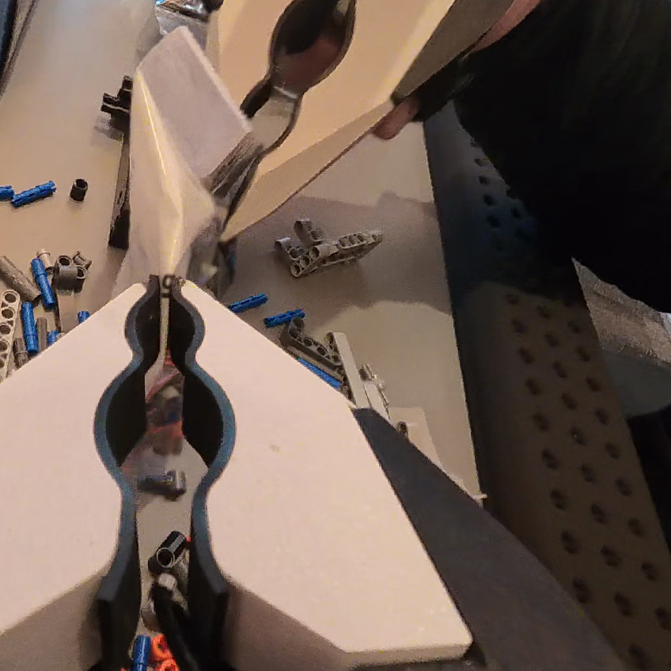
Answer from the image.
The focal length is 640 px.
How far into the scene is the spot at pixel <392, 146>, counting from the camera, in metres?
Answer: 0.49 metres.
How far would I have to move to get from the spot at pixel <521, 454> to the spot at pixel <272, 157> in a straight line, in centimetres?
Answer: 21 centimetres.
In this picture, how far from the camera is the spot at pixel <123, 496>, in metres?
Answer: 0.08 metres.
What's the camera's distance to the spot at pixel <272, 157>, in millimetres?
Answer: 193 millimetres.
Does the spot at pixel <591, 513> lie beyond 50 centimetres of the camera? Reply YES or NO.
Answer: NO.
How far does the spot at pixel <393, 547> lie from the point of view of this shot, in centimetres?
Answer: 8 centimetres.
